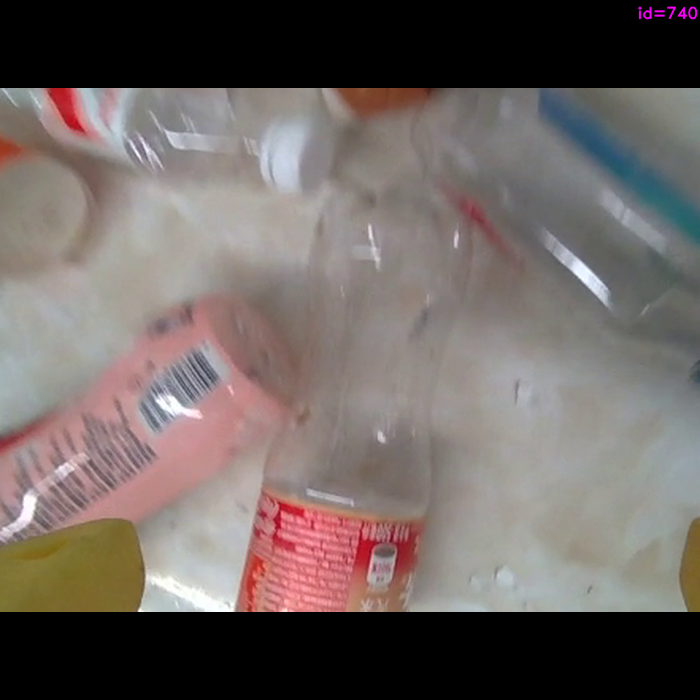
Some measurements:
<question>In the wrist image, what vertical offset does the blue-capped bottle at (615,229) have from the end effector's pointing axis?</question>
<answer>Approximately 0.1 cm up.</answer>
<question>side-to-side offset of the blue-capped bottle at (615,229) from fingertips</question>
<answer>7.5 cm to the right, more or less.</answer>
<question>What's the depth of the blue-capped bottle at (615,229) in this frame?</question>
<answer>The blue-capped bottle at (615,229) sits about 22.7 cm away.</answer>
